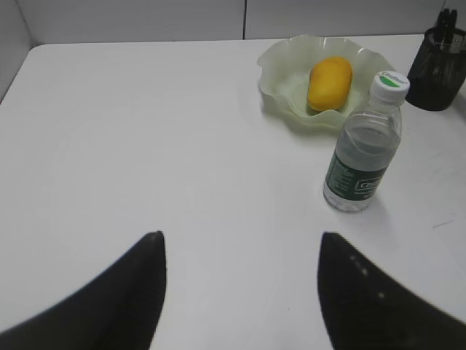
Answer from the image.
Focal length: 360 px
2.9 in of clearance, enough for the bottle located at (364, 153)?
Yes.
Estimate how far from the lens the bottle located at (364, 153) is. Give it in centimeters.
35.8 cm.
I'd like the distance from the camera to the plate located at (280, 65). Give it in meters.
0.591 m.
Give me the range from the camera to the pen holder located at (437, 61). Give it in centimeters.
51.9 cm.
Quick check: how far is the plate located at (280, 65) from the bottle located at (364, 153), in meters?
0.281 m.
